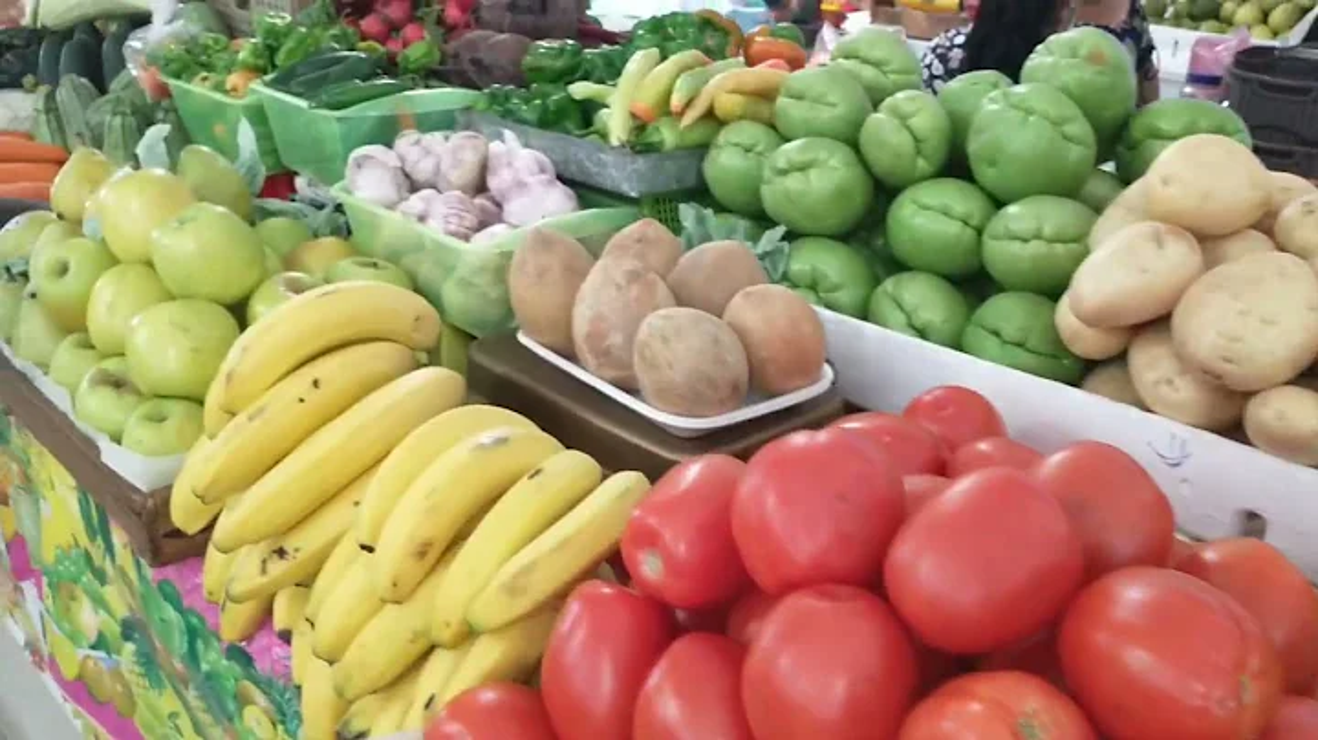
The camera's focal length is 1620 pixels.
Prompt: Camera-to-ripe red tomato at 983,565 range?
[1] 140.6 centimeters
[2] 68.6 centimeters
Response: [2] 68.6 centimeters

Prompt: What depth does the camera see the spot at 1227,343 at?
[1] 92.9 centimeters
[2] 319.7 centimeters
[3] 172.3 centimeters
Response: [1] 92.9 centimeters

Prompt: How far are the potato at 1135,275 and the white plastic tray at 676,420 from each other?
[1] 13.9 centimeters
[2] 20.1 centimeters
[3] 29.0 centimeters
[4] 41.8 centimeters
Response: [3] 29.0 centimeters

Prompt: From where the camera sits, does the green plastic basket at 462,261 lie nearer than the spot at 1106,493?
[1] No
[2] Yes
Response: [1] No

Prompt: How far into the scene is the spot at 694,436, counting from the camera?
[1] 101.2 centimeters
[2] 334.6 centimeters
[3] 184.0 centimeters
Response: [1] 101.2 centimeters

